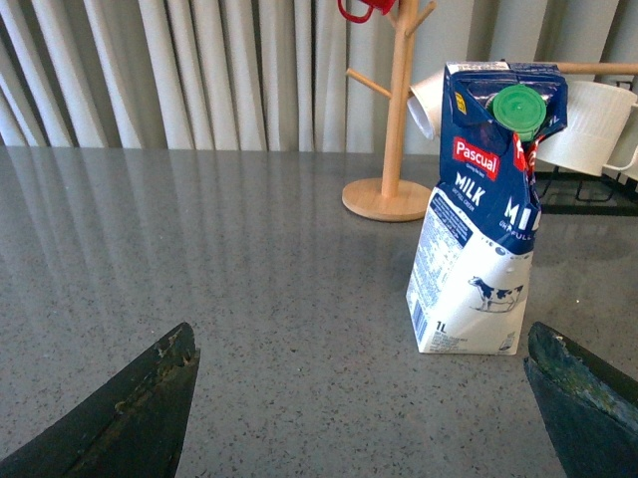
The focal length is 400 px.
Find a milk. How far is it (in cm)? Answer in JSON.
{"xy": [483, 215], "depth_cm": 24.3}
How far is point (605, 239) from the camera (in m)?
0.466
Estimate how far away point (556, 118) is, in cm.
22.3
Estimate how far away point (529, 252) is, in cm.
22.9
